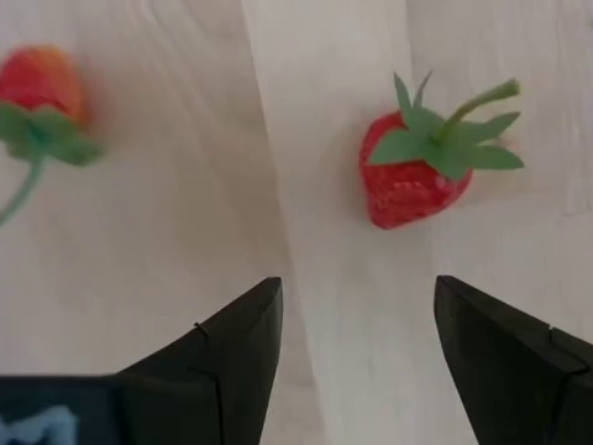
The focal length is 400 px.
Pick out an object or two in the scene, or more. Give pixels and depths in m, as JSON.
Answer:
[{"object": "green stem", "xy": [35, 168], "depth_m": 0.122}, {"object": "strawberry", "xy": [423, 167], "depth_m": 0.111}]

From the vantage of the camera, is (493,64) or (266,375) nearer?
(266,375)

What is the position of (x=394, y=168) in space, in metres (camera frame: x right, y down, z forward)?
(0.029, -0.015, 0.113)

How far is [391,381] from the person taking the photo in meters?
0.148

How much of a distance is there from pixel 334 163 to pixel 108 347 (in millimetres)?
98

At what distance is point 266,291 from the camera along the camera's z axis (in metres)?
0.094

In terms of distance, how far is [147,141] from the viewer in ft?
0.401

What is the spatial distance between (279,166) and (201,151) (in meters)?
0.024

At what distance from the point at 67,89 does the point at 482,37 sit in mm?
121

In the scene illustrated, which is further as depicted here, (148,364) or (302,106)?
(302,106)

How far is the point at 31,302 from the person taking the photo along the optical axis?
13.2cm

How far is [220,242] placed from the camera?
131mm

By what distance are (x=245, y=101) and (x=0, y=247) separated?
0.088 meters

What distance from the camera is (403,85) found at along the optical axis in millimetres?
123

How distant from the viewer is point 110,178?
0.407ft

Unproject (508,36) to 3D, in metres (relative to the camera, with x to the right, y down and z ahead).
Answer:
(0.067, -0.059, 0.121)

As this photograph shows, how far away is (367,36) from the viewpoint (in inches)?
4.68

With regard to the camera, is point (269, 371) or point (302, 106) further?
point (302, 106)
